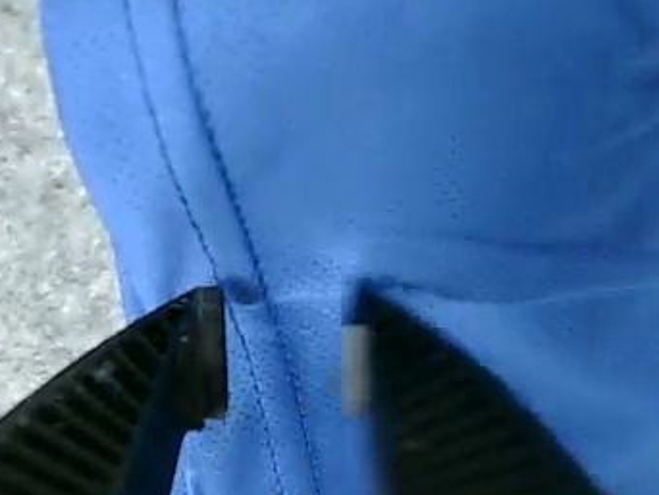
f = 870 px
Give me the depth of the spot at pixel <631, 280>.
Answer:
133 mm
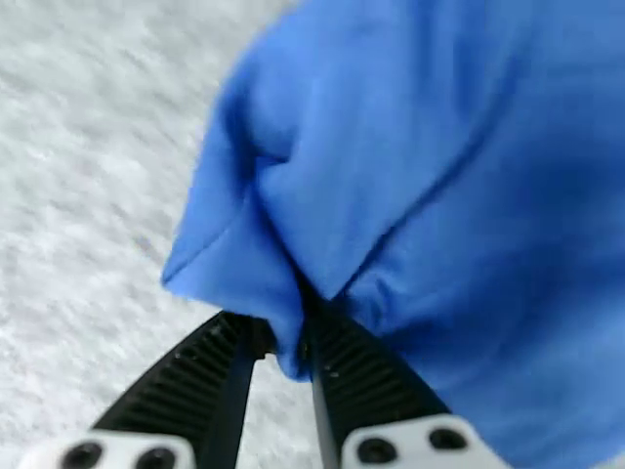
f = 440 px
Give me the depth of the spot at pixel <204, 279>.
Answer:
114 mm
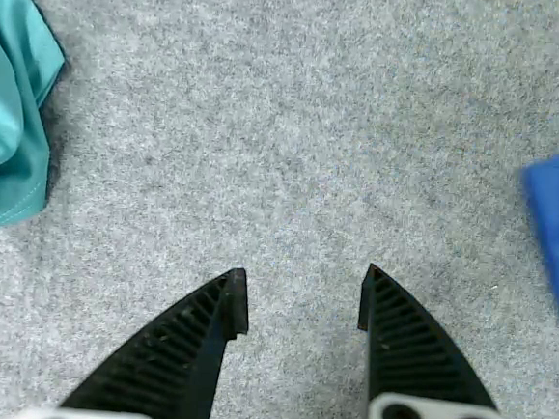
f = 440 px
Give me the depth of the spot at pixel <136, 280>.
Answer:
243 mm
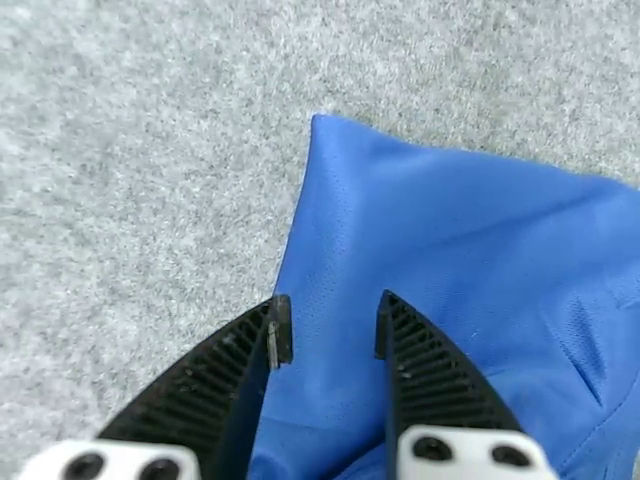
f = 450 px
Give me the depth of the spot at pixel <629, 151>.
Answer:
198 mm
